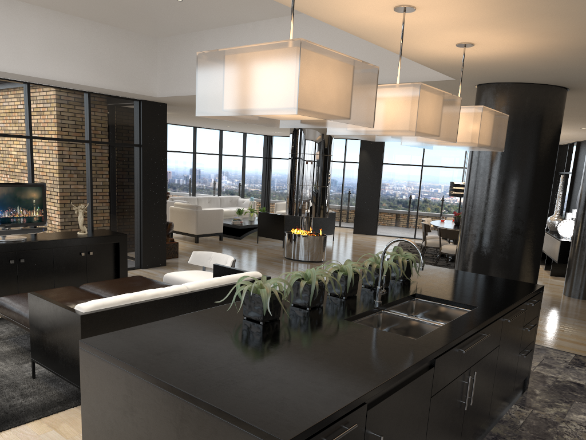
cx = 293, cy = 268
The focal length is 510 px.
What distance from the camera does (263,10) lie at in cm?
589

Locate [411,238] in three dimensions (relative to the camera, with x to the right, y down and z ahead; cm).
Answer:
(336, -84, 1430)

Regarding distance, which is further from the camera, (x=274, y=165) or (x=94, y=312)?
(x=274, y=165)

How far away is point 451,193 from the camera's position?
403 inches

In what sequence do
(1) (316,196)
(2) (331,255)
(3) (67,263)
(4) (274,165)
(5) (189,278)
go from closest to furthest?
(5) (189,278) → (3) (67,263) → (1) (316,196) → (2) (331,255) → (4) (274,165)

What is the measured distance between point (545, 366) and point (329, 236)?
9.58 metres

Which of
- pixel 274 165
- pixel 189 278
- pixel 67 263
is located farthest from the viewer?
pixel 274 165

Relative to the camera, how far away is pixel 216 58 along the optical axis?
6.57ft

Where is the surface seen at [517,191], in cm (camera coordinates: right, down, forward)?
(219, -75, 492)

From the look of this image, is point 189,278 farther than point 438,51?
Yes

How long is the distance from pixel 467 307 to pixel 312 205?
6.72m

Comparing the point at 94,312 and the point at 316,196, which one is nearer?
the point at 94,312

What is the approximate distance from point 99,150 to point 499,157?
571cm

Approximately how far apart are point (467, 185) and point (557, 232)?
22.6 feet

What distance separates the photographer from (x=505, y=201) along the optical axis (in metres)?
4.95

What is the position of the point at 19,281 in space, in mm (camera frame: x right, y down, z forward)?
(-3460, 166, 6383)

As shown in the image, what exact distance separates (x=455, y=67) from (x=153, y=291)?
10.2 feet

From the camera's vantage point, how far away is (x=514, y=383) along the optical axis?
365 cm

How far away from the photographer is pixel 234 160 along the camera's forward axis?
15.3 meters

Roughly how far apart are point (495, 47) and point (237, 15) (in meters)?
3.71

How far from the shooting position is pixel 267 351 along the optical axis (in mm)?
2195

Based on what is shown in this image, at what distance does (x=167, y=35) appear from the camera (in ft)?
23.6

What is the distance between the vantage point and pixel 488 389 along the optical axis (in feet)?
10.3
